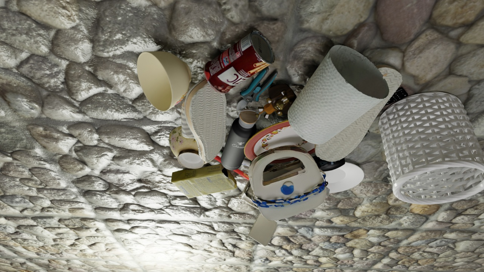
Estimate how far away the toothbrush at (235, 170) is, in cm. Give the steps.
Edge pixels: (215, 157), (248, 178)
True size parallel to the image plane ≈ 11.9 cm
Size in the image = sqrt((248 - 215)^2 + (178 - 157)^2) = 39 px
Focal length ≈ 350 px
Distance from the camera = focal length * true size / size in the image = 350 * 11.9 / 39 = 106.8 cm
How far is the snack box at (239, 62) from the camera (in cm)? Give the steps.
Edge pixels: (209, 83), (269, 42)
True size parallel to the image plane ≈ 13.9 cm
Size in the image = sqrt((269 - 209)^2 + (83 - 42)^2) = 73 px
Distance from the camera = focal length * true size / size in the image = 350 * 13.9 / 73 = 66.6 cm
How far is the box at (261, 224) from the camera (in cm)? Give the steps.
Edge pixels: (248, 181), (265, 246)
True size parallel to the image plane ≈ 19.6 cm
Size in the image = sqrt((265 - 248)^2 + (246 - 181)^2) = 67 px
Distance from the camera = focal length * true size / size in the image = 350 * 19.6 / 67 = 102.4 cm
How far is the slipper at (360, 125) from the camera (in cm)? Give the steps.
Edge pixels: (395, 69), (324, 160)
True size parallel to the image plane ≈ 25.7 cm
Size in the image = sqrt((395 - 324)^2 + (160 - 69)^2) = 115 px
Distance from the camera = focal length * true size / size in the image = 350 * 25.7 / 115 = 78.2 cm
